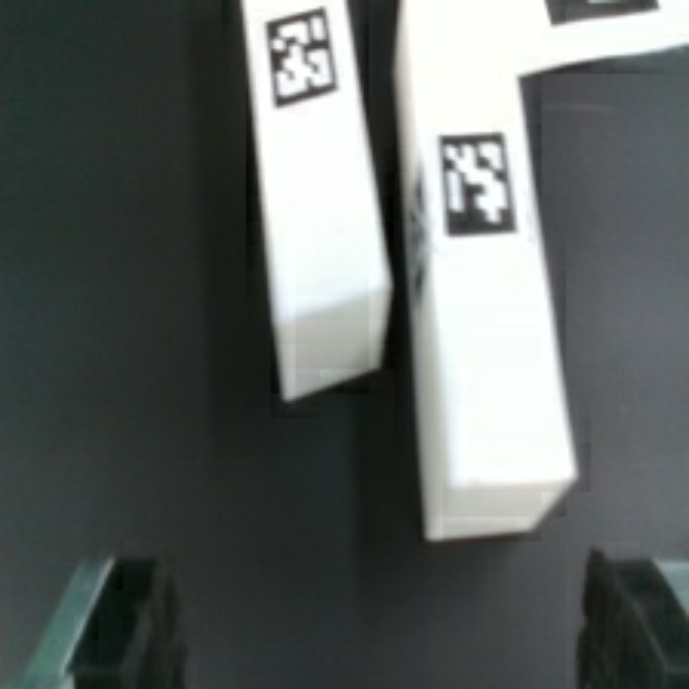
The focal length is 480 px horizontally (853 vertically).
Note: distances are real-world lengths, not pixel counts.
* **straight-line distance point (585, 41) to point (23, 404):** 0.211 m
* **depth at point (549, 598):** 0.138 m
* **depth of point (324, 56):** 0.148 m
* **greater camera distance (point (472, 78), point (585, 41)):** point (585, 41)
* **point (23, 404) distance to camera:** 0.149 m
